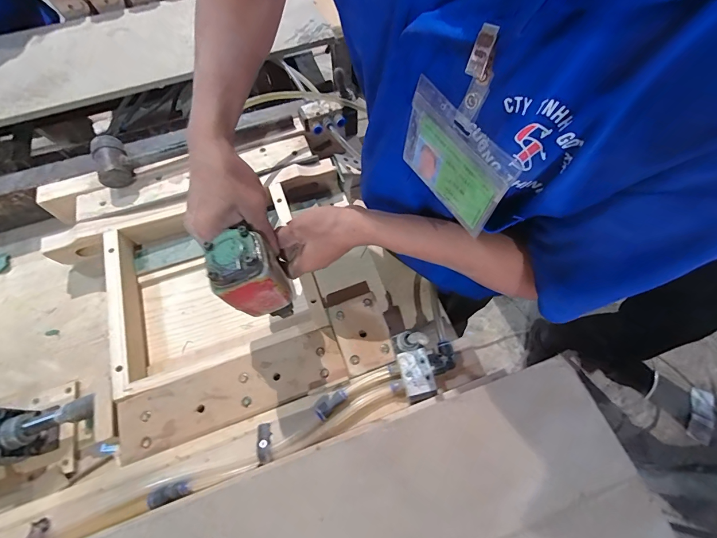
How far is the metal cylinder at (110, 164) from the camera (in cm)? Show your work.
Endpoints: (103, 134), (120, 188)
Actual span ~ 9.5 cm
Span in pixels = sqrt((120 - 103)**2 + (188 - 134)**2) = 57 px
Focal length ~ 340 px
Depth = focal length * actual span / span in pixels = 340 * 9.5 / 57 = 56.7 cm
